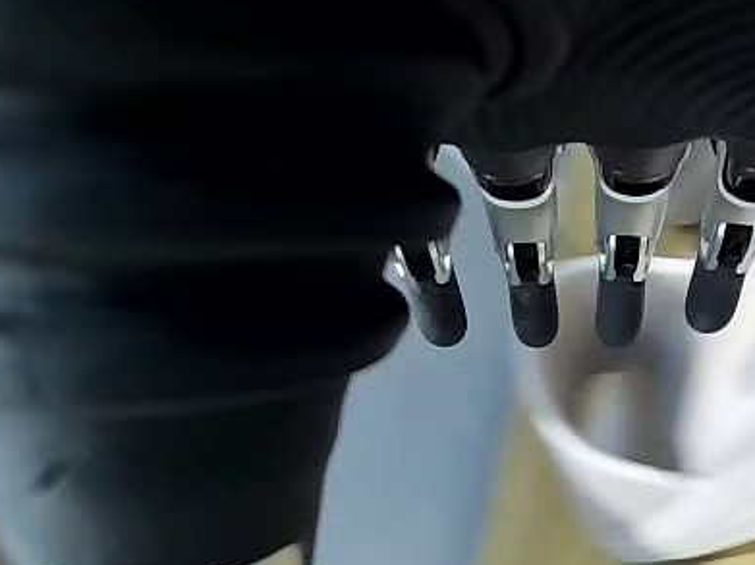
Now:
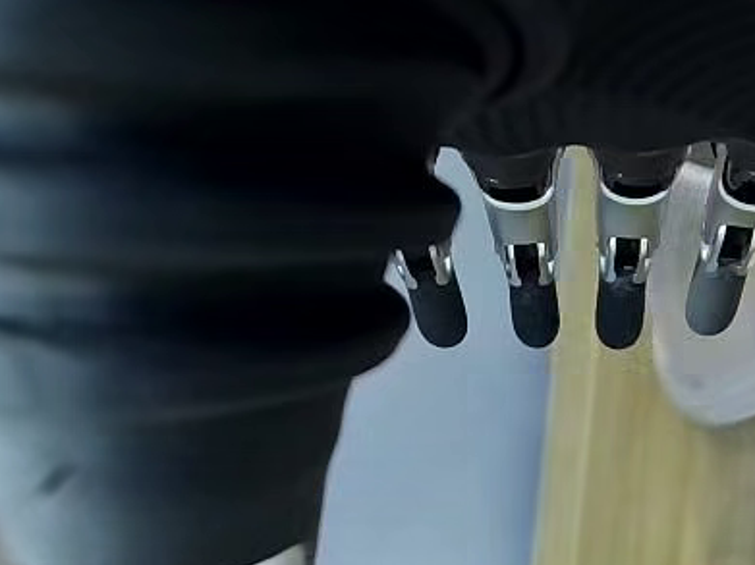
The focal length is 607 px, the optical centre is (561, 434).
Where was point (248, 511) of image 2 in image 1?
on the gripper
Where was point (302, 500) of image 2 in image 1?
on the gripper
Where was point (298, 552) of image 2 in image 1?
on the gripper
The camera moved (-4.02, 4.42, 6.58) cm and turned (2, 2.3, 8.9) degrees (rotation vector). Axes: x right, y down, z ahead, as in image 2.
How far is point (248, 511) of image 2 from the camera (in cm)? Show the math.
In image 1: it moves with the camera, so can't triangulate
Depth by eye ≈ 6.1 cm
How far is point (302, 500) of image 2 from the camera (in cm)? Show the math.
In image 1: it moves with the camera, so can't triangulate
Depth by eye ≈ 6.6 cm
